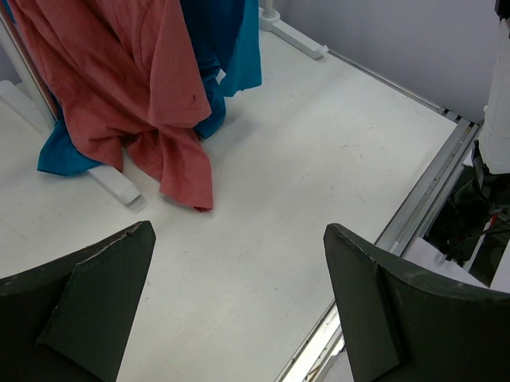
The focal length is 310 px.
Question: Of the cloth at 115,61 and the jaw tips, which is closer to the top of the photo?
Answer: The cloth at 115,61.

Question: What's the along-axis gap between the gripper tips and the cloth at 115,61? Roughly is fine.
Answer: Roughly 376 millimetres.

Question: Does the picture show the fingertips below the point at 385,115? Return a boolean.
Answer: True.

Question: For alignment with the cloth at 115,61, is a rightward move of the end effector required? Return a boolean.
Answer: False

